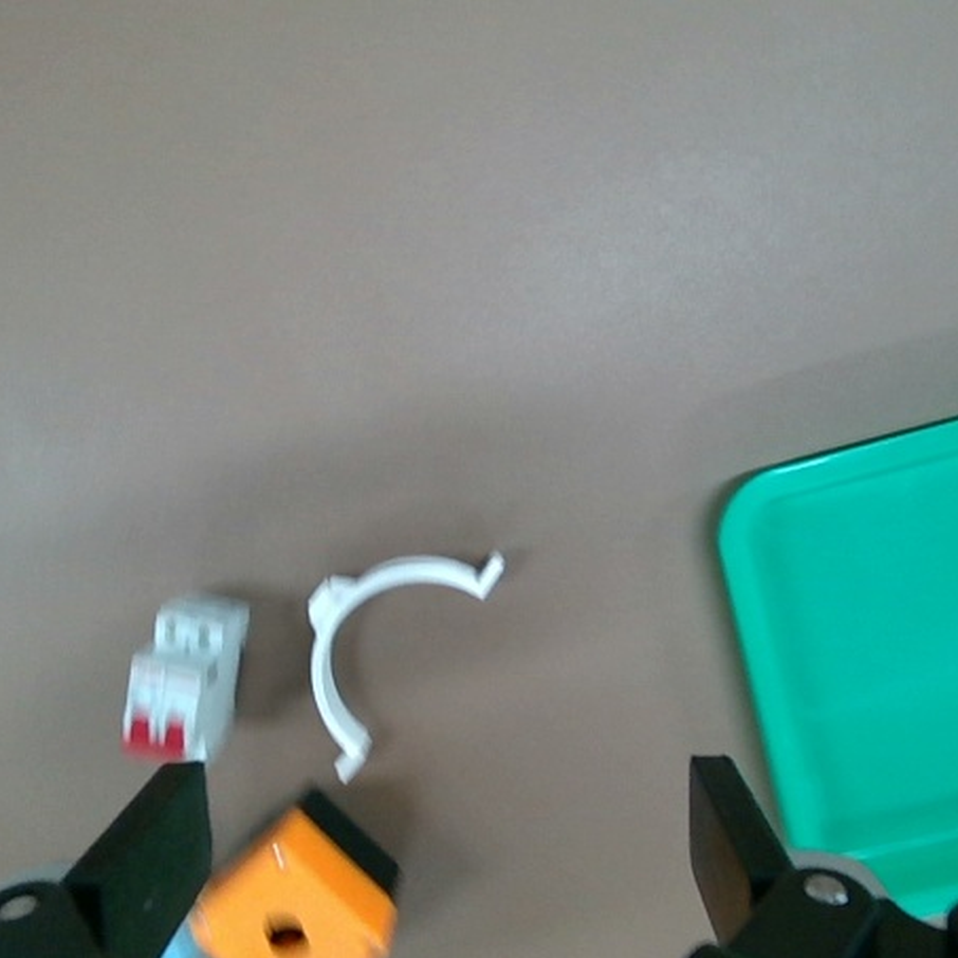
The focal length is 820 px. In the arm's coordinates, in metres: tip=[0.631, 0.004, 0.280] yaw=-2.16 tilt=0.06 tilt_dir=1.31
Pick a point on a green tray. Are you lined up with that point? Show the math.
Green tray: at (952, 588)
Going straight down, the gripper lands at: (509, 513)
Offset right in the image ≈ 0.240 m
Offset up in the image ≈ -0.043 m
Image right, in the arm's axes = (cos(yaw), sin(yaw)) = (cos(-2.16), sin(-2.16)) = (-0.556, -0.831)
Image up, in the arm's axes = (-sin(yaw), cos(yaw)) = (0.831, -0.556)
Move = offset right · image right + offset up · image up = 0.240 · (-0.556, -0.831) + (-0.043) · (0.831, -0.556) = (-0.169, -0.176) m
Goal = tip + move = (0.631, 0.004) + (-0.169, -0.176) = (0.462, -0.172) m
Distance to move = √((-0.169)² + (-0.176)²) = 0.244 m
Lined up (within 0.02 m)? 0.244 ≥ 0.02, so no
